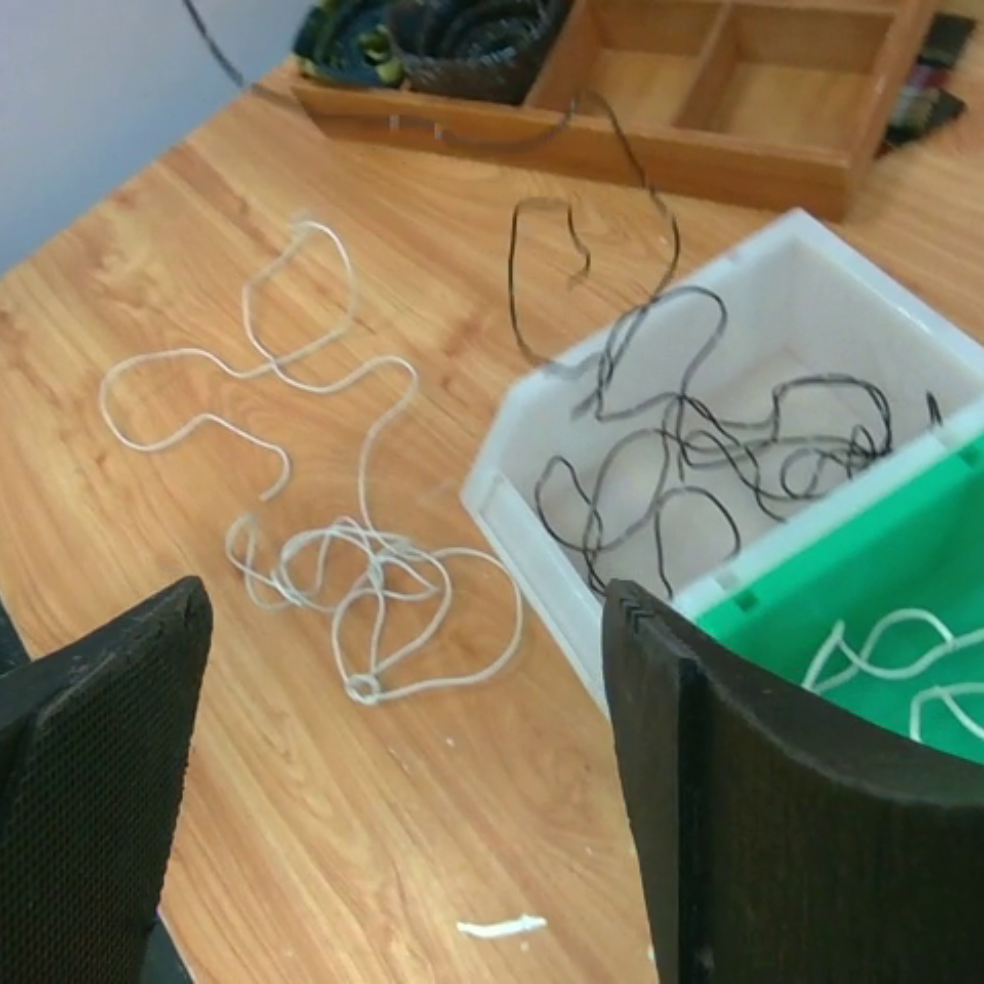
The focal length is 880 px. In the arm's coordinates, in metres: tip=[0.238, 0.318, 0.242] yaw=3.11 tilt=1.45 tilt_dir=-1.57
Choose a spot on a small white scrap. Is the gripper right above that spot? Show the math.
Small white scrap: pixel (497, 929)
Going straight down, the gripper lands at: (585, 855)
Gap right in the picture: about -0.035 m
Gap up in the picture: about -0.025 m
Picture right, in the arm's axes = (cos(yaw), sin(yaw)) = (cos(3.11), sin(3.11)) = (-1.000, 0.032)
Picture up, in the arm's axes = (-sin(yaw), cos(yaw)) = (-0.032, -1.000)
Move = gap right * picture right + gap up * picture up = -0.035 * (-1.000, 0.032) + (-0.025) * (-0.032, -1.000) = (0.036, 0.024) m
Target = tip + move = (0.238, 0.318) + (0.036, 0.024) = (0.274, 0.342) m
Distance to move = sqrt(0.036^2 + 0.024^2) = 0.043 m
Lined up (within 0.02 m)? 0.043 >= 0.02, so no
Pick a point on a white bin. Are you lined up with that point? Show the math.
White bin: pixel (812, 255)
Going straight down, the gripper lands at: (585, 855)
Gap right in the picture: about 0.120 m
Gap up in the picture: about 0.206 m
Picture right, in the arm's axes = (cos(yaw), sin(yaw)) = (cos(3.11), sin(3.11)) = (-1.000, 0.032)
Picture up, in the arm's axes = (-sin(yaw), cos(yaw)) = (-0.032, -1.000)
Move = gap right * picture right + gap up * picture up = 0.120 * (-1.000, 0.032) + 0.206 * (-0.032, -1.000) = (-0.127, -0.202) m
Target = tip + move = (0.238, 0.318) + (-0.127, -0.202) = (0.111, 0.116) m
Distance to move = sqrt((-0.127)^2 + (-0.202)^2) = 0.239 m
Lined up (within 0.02 m)? 0.239 >= 0.02, so no
